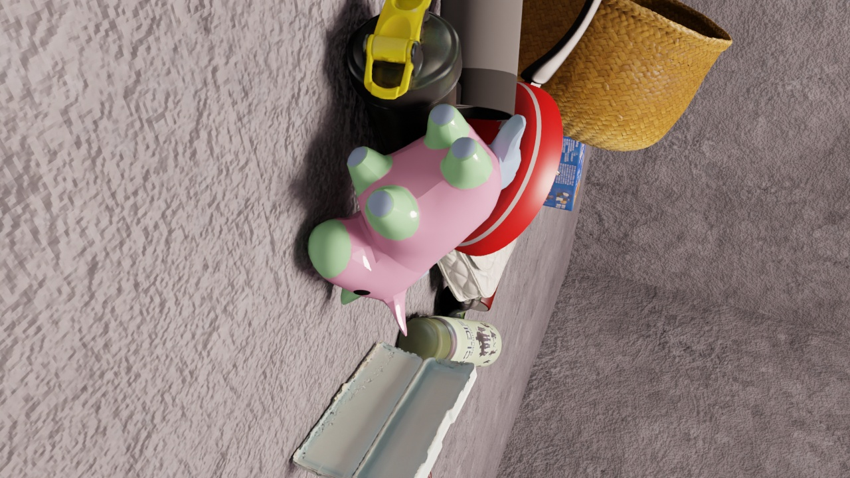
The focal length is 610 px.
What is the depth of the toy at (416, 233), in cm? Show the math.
Edge pixels: (468, 123), (342, 303)
Real size across the view ≈ 19.3 cm
Size in the image = sqrt((468 - 342)^2 + (303 - 123)^2) = 220 px
Depth = focal length * real size / size in the image = 610 * 19.3 / 220 = 53.5 cm
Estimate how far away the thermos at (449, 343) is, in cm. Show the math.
Edge pixels: (399, 334), (501, 349)
Real size across the view ≈ 15.6 cm
Size in the image = sqrt((501 - 399)^2 + (349 - 334)^2) = 103 px
Depth = focal length * real size / size in the image = 610 * 15.6 / 103 = 92.4 cm
